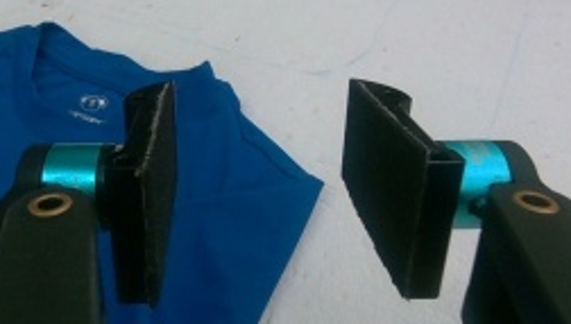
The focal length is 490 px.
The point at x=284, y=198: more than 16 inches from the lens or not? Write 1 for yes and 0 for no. 0
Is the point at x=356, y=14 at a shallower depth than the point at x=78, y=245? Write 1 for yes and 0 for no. 0
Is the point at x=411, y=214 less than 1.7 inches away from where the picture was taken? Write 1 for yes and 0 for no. 0
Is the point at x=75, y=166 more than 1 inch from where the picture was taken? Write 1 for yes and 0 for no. 1
